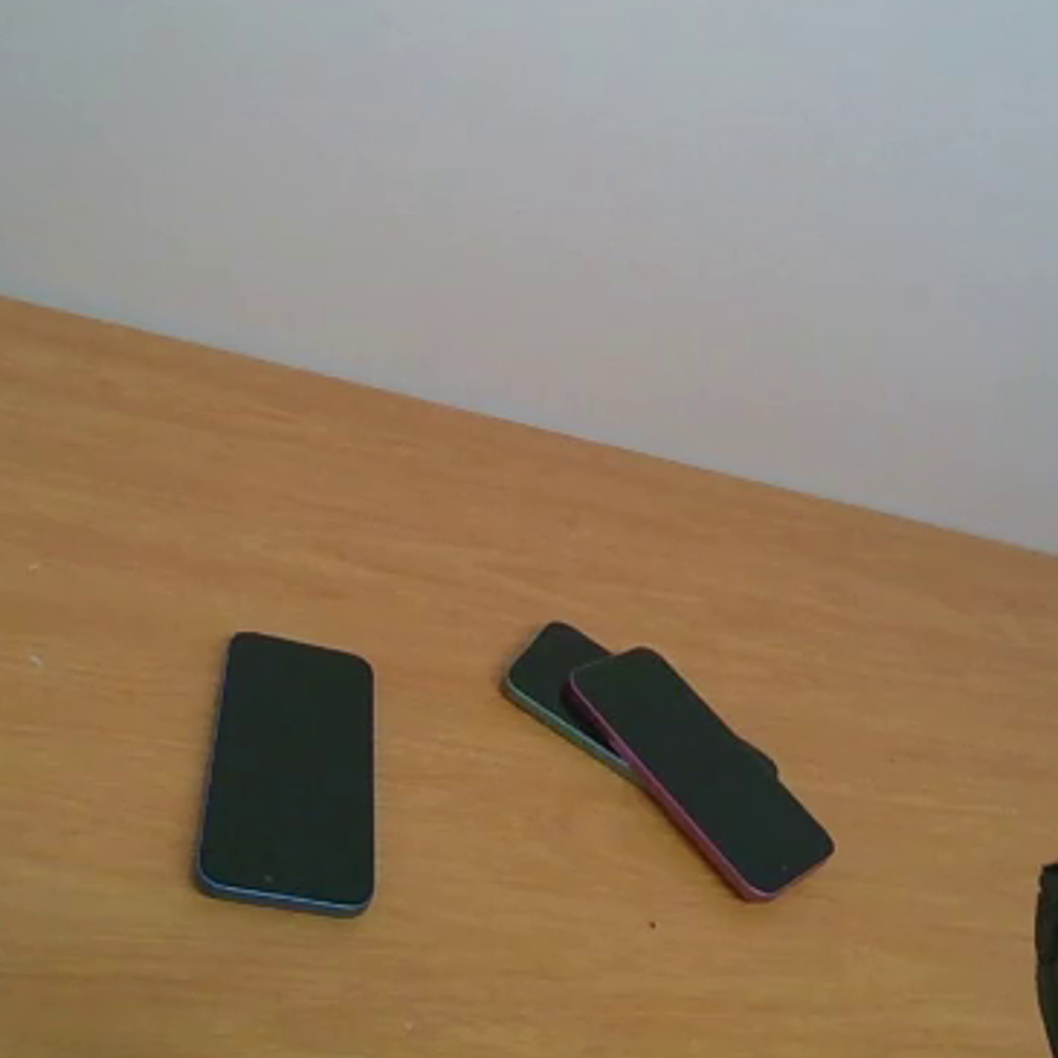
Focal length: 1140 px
Q: teleop here, will the phone at <285, 842> fit between the pads at 10 centimeters open? Return a boolean.
A: true
Q: How far is the phone at <285, 842> from me, looking through this camera?
A: Its depth is about 45.2 centimeters.
